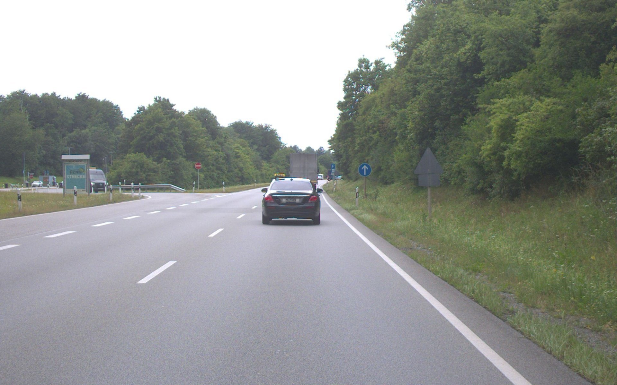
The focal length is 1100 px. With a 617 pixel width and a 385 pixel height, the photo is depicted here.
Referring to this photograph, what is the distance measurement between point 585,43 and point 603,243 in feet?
40.2

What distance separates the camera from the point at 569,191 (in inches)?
1155

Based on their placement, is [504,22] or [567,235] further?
[504,22]

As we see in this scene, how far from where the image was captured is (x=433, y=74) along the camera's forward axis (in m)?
47.9

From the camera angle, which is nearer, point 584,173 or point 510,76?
point 584,173

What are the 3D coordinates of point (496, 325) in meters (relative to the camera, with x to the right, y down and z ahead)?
(1.94, 1.39, 11.27)

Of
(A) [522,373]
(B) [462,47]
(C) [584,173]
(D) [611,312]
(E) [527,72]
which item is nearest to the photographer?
(A) [522,373]

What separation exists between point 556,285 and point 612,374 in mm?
6496

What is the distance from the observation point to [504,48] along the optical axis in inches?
1696

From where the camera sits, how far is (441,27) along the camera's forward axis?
6010cm

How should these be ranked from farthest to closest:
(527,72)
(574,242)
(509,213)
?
(527,72), (509,213), (574,242)

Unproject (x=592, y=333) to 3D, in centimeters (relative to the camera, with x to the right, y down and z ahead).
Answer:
(295, 148, 1133)

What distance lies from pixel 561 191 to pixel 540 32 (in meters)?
11.8

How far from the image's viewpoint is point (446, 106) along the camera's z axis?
47.6 meters

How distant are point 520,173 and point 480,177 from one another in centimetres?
573

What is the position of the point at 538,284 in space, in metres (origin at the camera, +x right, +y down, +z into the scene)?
(3.23, 1.33, 15.35)

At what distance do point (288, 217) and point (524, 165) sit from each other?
726 centimetres

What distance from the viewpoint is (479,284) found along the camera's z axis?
15032 mm

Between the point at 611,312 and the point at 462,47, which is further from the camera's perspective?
the point at 462,47

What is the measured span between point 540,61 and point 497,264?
2140 centimetres

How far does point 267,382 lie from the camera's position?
8.10 m

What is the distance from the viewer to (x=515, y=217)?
3084 centimetres

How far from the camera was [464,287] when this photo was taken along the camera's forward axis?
1511cm
